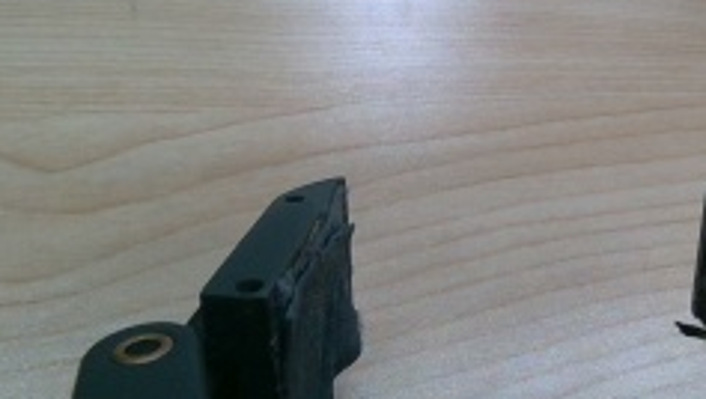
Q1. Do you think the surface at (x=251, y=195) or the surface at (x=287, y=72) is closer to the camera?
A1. That's the surface at (x=251, y=195).

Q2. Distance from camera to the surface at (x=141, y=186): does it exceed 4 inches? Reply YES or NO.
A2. YES

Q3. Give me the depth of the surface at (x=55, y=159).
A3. It's 5.4 inches away.

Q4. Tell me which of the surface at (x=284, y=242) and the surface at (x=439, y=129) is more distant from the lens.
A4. Probably the surface at (x=439, y=129).

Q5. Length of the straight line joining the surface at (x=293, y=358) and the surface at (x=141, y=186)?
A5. About 2.9 inches, straight-line.

